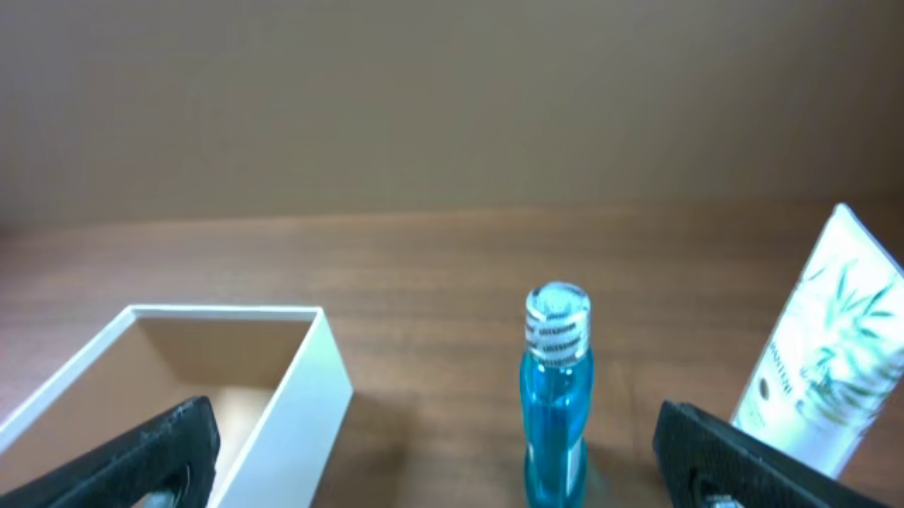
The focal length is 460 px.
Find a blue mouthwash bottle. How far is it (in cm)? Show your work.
Position in the image: (557, 361)
Opposite edges: (521, 395), (589, 395)
Apparent span = 589 - 521 = 68 px
True span ≈ 3.5 cm
Depth = focal length * true span / apparent span = 460 * 3.5 / 68 = 23.7 cm
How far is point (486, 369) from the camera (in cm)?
41.9
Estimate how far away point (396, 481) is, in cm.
34.0
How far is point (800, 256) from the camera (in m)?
0.493
